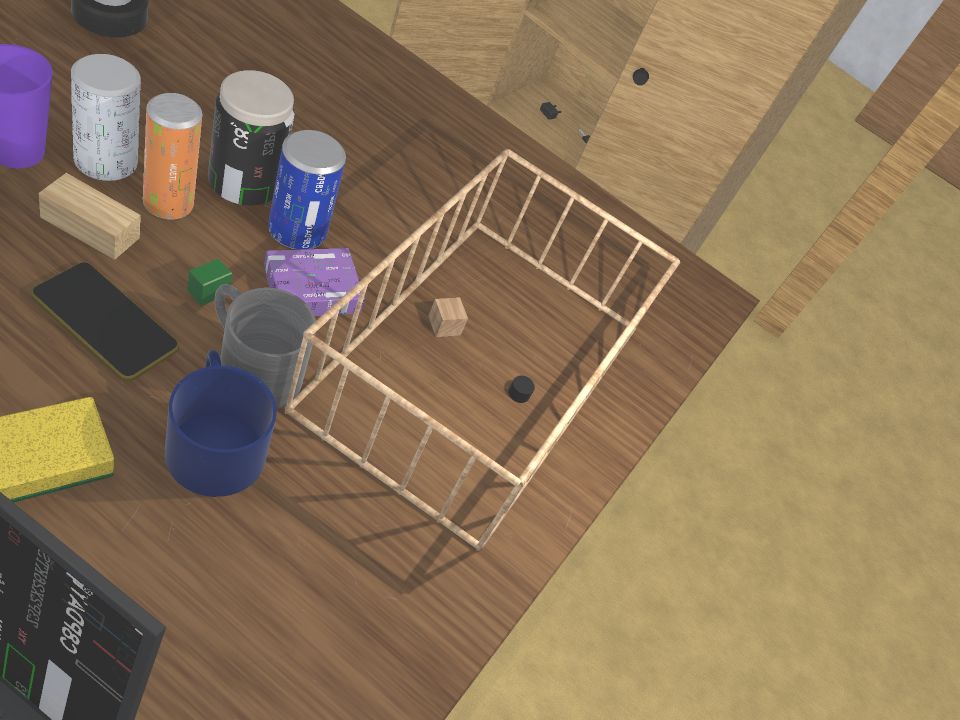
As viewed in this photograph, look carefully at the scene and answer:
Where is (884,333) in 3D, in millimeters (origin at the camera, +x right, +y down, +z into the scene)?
(987, -65, 2348)

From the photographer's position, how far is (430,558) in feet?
2.92

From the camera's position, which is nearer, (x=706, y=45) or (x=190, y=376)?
(x=190, y=376)

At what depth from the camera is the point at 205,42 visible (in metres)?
1.24

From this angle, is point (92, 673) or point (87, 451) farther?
point (87, 451)

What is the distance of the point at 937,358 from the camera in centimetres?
235.1

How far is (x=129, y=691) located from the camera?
62.1 centimetres

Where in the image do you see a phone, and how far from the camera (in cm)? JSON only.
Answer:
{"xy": [105, 321], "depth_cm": 93.0}

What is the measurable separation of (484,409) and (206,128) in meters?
0.48

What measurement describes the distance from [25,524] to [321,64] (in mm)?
857

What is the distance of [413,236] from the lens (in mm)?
957

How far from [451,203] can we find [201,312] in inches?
11.01

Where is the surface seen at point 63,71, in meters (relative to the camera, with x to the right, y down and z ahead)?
(-0.490, -0.339, 1.132)

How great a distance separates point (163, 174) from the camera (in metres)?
0.99

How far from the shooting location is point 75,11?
3.860 feet

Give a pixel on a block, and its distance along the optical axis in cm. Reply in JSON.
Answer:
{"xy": [89, 215], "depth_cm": 96.9}

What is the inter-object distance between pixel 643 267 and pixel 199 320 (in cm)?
56.0

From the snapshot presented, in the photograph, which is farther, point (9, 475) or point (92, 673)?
point (9, 475)

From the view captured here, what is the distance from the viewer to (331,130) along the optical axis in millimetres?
1210
